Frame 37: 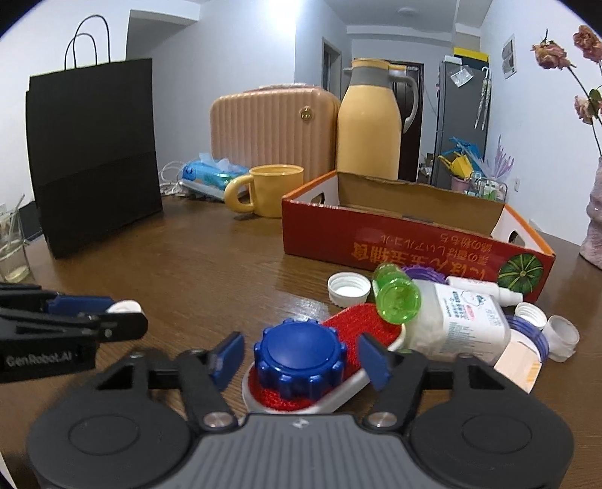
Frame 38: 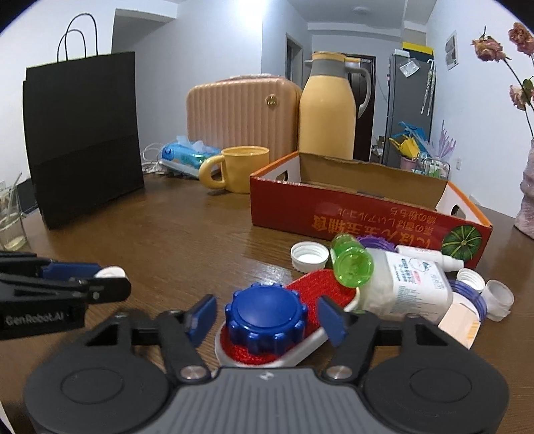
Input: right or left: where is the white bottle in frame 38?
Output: right
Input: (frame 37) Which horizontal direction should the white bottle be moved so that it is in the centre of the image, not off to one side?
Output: left
